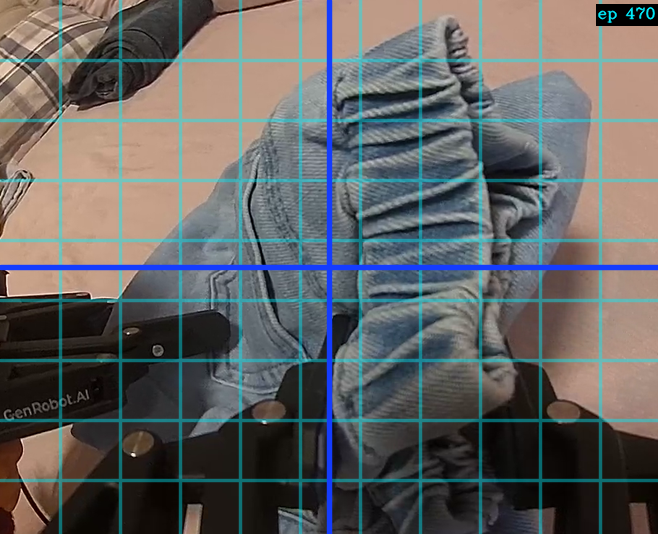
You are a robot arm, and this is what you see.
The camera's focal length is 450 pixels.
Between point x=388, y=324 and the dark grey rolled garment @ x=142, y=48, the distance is twenty-three inches.
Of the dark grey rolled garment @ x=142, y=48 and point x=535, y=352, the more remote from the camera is the dark grey rolled garment @ x=142, y=48.
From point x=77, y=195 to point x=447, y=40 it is eighteen inches.
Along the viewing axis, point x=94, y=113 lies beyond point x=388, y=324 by nineteen inches.
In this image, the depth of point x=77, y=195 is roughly seventeen inches.
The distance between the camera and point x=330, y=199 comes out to four inches.
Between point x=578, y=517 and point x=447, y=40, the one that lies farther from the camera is point x=447, y=40.
